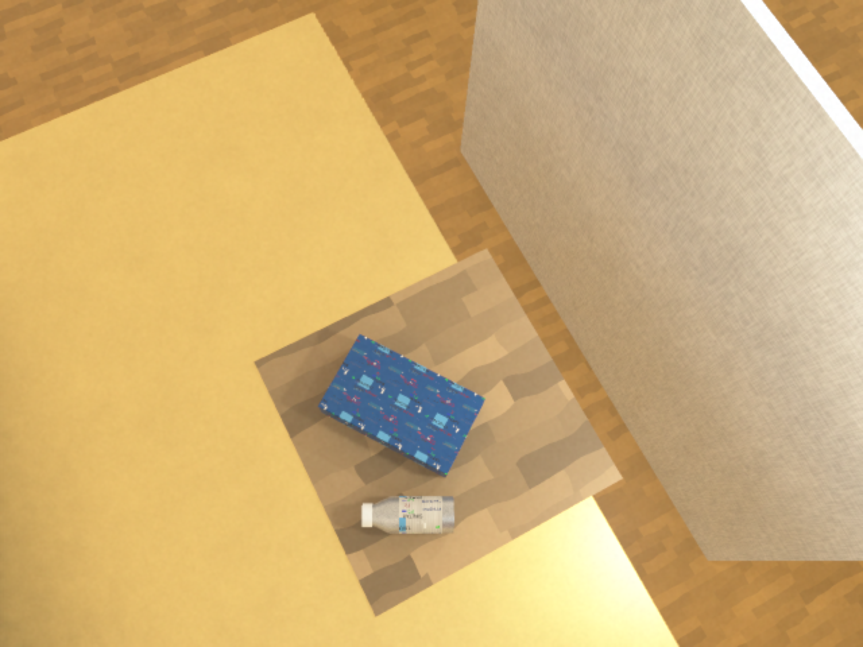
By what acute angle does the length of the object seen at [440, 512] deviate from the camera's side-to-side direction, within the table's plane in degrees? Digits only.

0

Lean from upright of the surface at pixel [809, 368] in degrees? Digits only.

0

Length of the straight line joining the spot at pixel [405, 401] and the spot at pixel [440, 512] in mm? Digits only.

153

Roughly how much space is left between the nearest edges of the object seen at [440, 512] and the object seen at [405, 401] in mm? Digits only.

25

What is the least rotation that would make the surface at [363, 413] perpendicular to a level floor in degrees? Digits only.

90

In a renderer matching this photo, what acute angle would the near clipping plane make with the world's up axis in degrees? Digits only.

73

